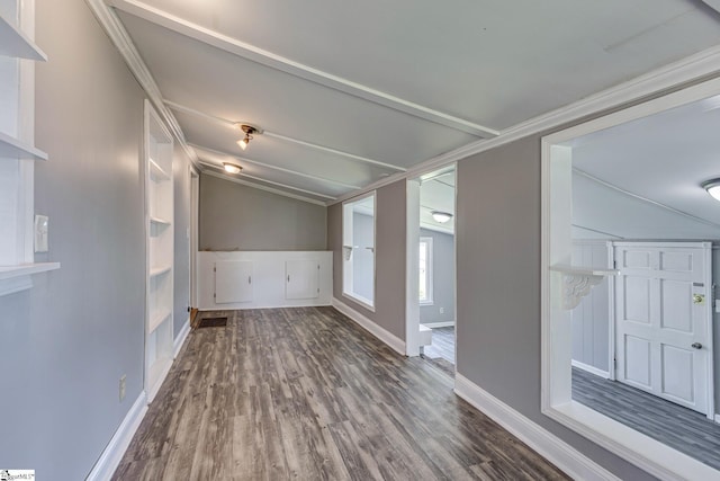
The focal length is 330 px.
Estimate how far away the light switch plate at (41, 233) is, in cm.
113.2
